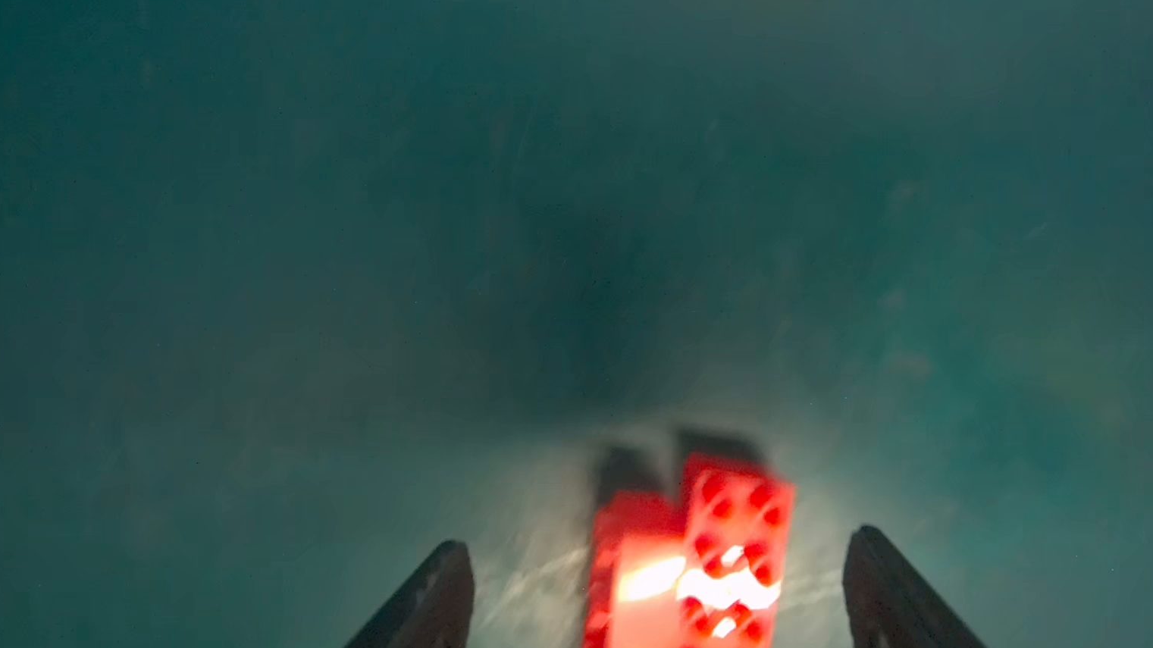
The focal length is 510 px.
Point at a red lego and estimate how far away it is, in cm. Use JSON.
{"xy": [691, 565], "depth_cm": 15.3}
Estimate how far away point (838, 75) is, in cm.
19.0
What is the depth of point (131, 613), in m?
0.152
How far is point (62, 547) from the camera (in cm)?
15.1
